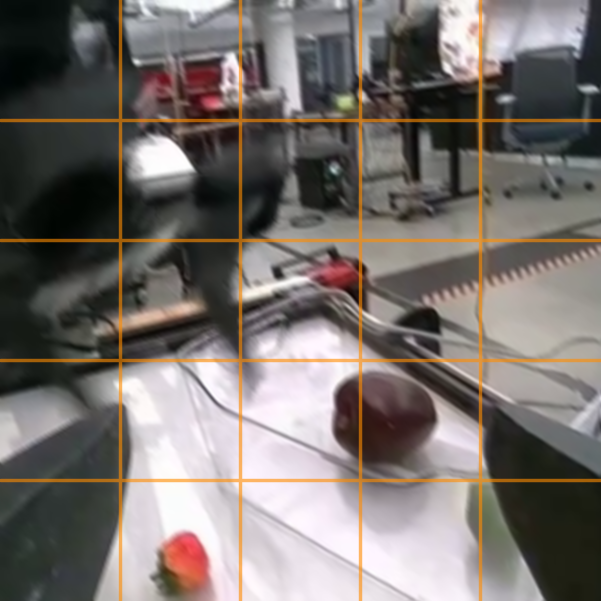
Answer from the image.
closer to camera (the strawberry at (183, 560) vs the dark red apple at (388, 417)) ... The strawberry
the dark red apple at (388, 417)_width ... 0.071 m
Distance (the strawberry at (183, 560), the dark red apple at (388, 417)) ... 0.166 m
